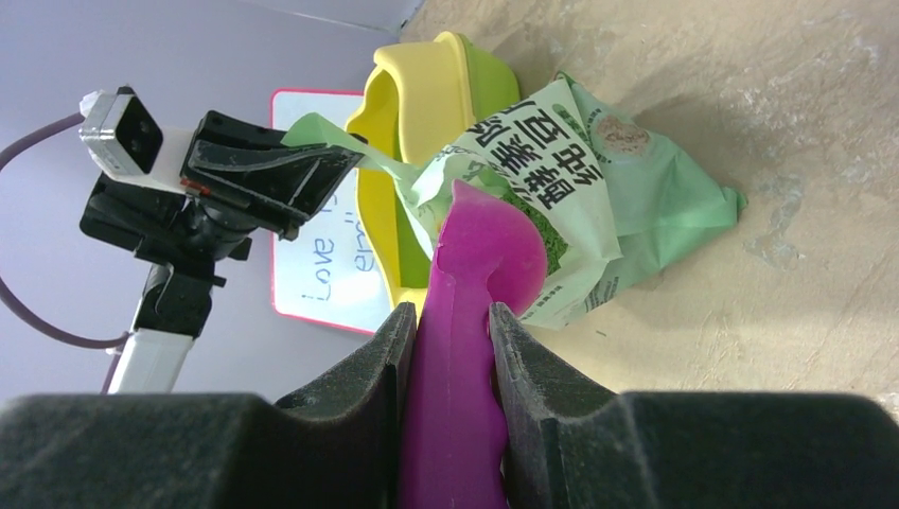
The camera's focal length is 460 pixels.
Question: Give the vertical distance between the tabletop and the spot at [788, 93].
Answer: 0 cm

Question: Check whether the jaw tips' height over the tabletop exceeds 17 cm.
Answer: yes

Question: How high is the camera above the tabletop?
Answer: 30 cm

